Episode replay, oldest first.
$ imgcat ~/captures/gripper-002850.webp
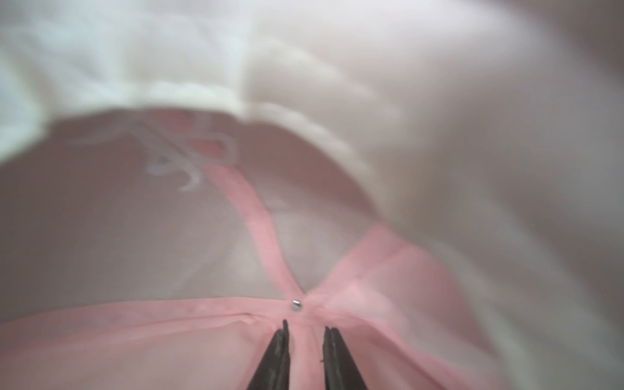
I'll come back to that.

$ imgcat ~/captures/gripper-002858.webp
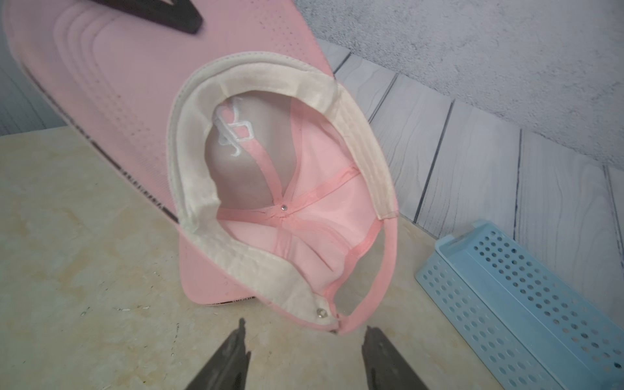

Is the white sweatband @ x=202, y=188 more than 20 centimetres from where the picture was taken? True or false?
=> False.
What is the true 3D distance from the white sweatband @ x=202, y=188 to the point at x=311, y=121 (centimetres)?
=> 12.6
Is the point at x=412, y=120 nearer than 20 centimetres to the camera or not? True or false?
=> False.
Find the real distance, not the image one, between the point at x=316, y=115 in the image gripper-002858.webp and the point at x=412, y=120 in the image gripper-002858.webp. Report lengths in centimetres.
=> 35.3
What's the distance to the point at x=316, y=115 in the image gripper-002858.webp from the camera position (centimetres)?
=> 21.4
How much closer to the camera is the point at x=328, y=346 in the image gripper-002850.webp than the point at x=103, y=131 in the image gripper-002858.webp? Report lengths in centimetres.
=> 4.7
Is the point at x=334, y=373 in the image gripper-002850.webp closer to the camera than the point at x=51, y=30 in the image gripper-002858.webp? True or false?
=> True.
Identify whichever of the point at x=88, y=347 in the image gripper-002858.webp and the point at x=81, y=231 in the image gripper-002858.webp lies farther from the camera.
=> point at x=81, y=231 in the image gripper-002858.webp
